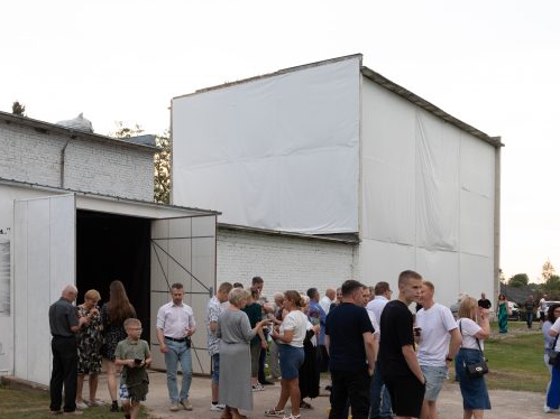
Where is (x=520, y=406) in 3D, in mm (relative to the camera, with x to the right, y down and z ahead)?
(3674, 3025, 11420)

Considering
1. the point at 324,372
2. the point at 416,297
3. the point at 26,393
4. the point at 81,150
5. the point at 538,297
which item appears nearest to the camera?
the point at 416,297

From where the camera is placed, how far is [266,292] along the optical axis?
1869 centimetres

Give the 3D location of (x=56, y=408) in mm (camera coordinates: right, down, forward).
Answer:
(-2904, 2591, 9289)

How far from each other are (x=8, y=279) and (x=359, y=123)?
14.0 m

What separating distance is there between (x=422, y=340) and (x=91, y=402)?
15.3ft

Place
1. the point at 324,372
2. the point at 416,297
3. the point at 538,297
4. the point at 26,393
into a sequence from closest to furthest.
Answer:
the point at 416,297
the point at 26,393
the point at 324,372
the point at 538,297

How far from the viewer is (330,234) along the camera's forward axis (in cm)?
2368

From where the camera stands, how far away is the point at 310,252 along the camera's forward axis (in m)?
20.7

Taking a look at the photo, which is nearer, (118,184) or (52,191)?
(52,191)

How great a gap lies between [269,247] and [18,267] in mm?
7941

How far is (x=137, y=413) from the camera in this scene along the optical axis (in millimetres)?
9278

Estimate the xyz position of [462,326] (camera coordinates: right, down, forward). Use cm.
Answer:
(219, 141, 888)

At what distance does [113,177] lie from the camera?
21291 millimetres

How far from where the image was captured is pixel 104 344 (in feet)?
35.9

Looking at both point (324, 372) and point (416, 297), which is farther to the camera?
point (324, 372)

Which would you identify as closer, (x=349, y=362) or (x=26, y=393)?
(x=349, y=362)

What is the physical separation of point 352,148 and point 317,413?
14.2 m

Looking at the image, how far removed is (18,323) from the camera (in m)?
11.9

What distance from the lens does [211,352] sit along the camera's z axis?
35.6 feet

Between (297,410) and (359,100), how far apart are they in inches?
601

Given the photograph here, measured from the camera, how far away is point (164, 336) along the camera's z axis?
10064 mm

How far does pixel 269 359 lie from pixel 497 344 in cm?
1403
